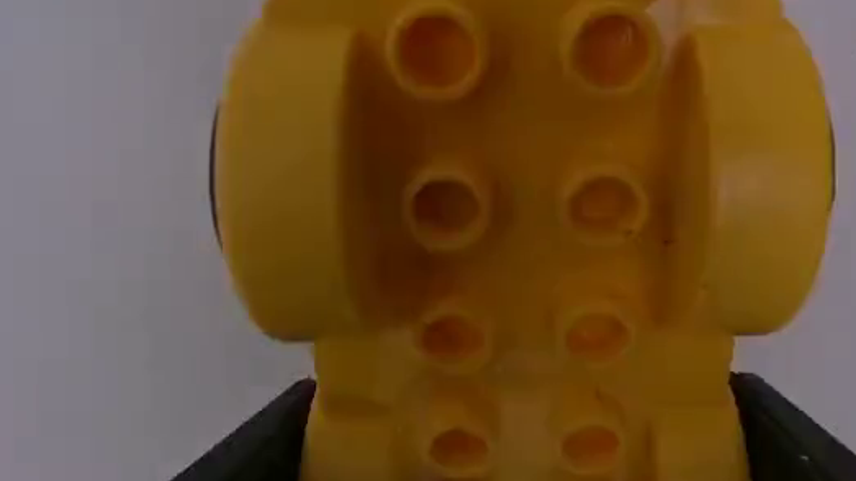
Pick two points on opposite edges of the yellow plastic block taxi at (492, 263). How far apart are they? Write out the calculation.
Actual span ≈ 6.0 cm
Opposite edges: (228, 263), (819, 263)
Span in pixels = 819 - 228 = 591 px
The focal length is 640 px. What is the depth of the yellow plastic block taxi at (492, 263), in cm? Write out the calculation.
Distance from the camera = focal length * actual span / span in pixels = 640 * 6.0 / 591 = 6.5 cm
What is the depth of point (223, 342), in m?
0.143
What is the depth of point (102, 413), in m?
0.145
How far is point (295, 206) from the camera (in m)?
0.062
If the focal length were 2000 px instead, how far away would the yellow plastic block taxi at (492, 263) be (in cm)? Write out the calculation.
Distance from the camera = focal length * actual span / span in pixels = 2000 * 6.0 / 591 = 20.3 cm
